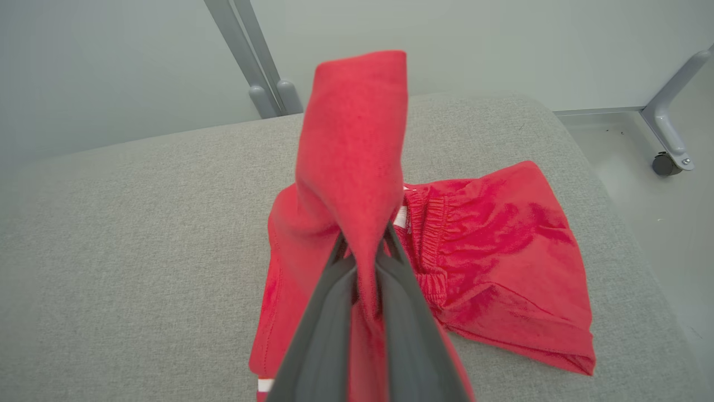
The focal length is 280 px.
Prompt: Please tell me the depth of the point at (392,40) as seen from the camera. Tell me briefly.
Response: The depth at the point at (392,40) is 56.2 cm.

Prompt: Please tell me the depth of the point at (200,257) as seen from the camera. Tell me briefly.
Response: The depth at the point at (200,257) is 28.0 cm.

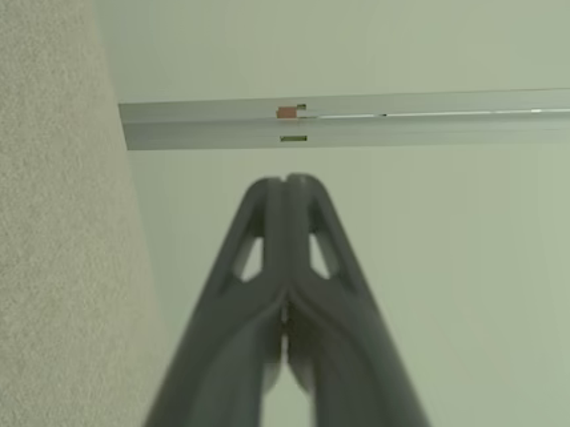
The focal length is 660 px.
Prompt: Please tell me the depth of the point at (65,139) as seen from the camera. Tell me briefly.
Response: The depth at the point at (65,139) is 36.3 cm.

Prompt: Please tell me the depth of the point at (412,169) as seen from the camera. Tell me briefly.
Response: The depth at the point at (412,169) is 86.2 cm.

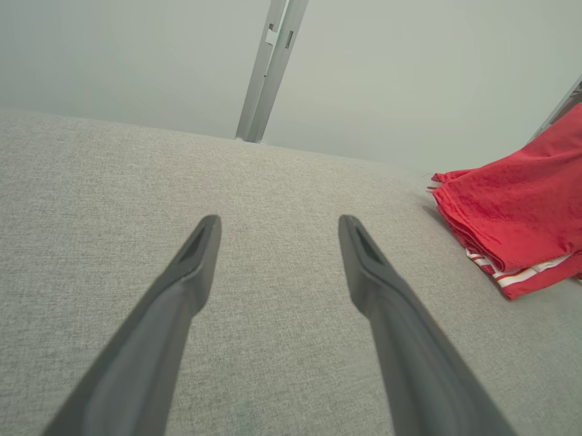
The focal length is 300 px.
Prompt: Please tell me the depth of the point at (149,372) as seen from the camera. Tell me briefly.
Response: The depth at the point at (149,372) is 5.9 cm.

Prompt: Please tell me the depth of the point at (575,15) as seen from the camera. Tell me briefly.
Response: The depth at the point at (575,15) is 80.0 cm.

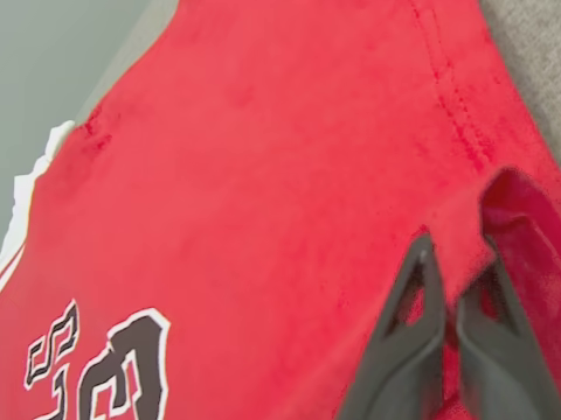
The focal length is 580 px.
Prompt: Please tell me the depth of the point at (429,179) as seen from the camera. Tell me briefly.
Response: The depth at the point at (429,179) is 12.4 cm.

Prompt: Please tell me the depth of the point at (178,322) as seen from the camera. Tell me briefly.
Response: The depth at the point at (178,322) is 19.9 cm.

